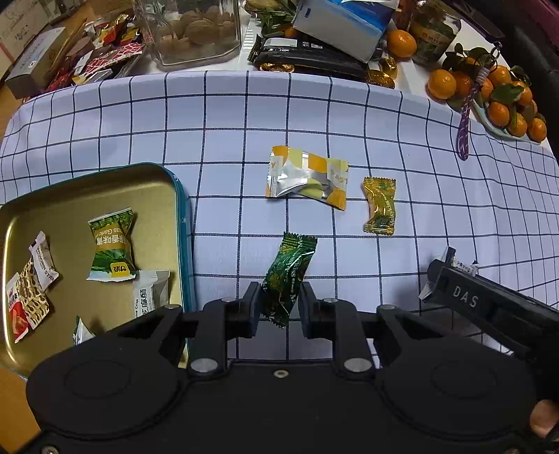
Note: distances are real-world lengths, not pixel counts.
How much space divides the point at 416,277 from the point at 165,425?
233mm

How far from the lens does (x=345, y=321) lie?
8.3 cm

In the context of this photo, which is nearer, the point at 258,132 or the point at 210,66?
the point at 258,132

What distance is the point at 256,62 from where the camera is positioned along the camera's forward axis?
0.831 feet

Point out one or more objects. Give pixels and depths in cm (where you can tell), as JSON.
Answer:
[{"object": "glass jar", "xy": [196, 31]}, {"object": "dark green candy", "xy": [288, 275], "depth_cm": 15.0}, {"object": "gold candy", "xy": [380, 206], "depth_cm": 21.6}, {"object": "yellow-and-orange packet", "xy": [307, 176], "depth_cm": 22.0}, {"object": "teal tin", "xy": [182, 217], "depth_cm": 19.5}]

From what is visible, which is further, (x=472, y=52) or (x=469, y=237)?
(x=472, y=52)

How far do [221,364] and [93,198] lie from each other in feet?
0.827

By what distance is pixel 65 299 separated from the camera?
194 mm

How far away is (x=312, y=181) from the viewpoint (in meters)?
0.218

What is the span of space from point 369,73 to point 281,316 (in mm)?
281

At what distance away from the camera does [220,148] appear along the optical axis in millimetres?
241

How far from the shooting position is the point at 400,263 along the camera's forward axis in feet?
0.722

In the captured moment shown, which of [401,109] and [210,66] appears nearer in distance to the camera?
[401,109]

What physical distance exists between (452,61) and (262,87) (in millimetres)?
295

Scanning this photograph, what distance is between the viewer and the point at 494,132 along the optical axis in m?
0.265

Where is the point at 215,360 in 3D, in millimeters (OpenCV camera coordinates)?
(-18, 36, 62)

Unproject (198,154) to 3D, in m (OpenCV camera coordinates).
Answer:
(-0.081, -0.071, 0.239)

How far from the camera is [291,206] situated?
0.758 ft
